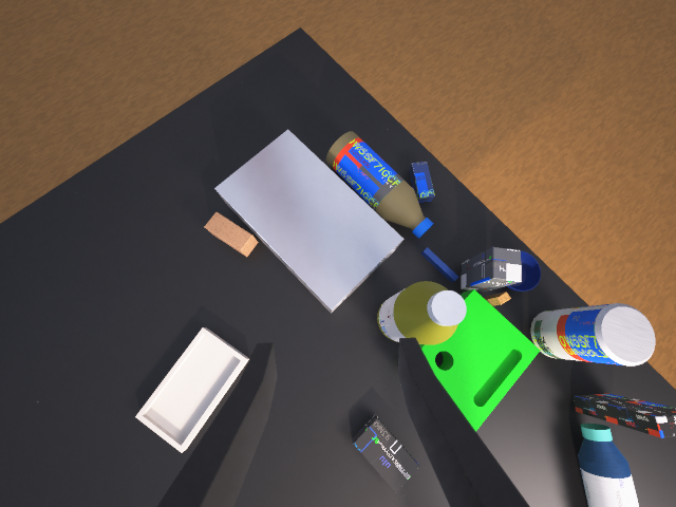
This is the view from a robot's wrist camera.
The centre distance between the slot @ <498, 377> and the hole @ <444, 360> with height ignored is 2.8 inches.
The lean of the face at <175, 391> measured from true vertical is 90°.
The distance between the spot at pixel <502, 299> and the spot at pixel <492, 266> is 2.2 inches.
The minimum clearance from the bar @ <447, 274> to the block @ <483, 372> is 0.8 inches.
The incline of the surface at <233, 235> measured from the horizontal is 0°.
